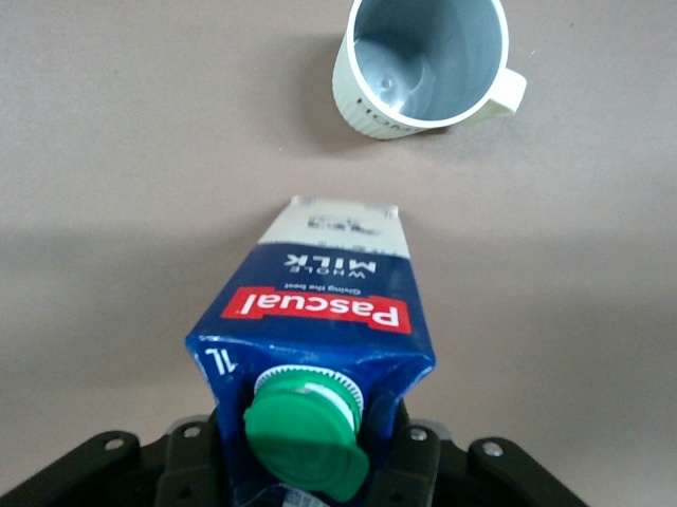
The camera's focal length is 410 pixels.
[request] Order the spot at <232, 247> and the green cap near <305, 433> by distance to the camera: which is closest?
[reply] The green cap near <305, 433>.
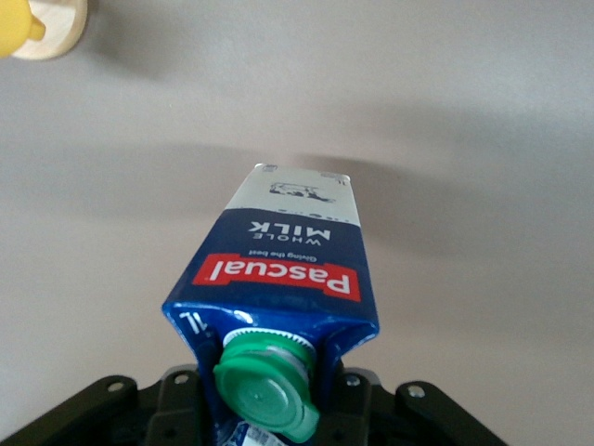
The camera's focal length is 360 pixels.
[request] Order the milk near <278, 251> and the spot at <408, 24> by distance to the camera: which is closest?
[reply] The milk near <278, 251>.
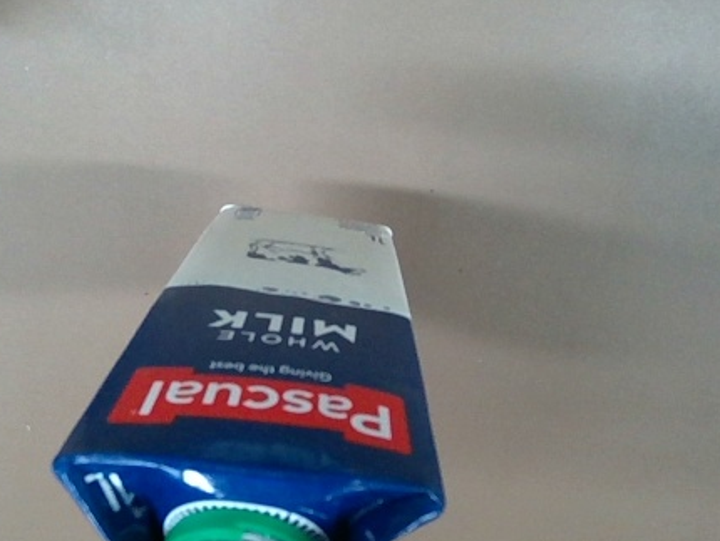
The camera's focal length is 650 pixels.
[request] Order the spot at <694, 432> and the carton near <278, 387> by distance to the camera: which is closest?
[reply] The carton near <278, 387>.
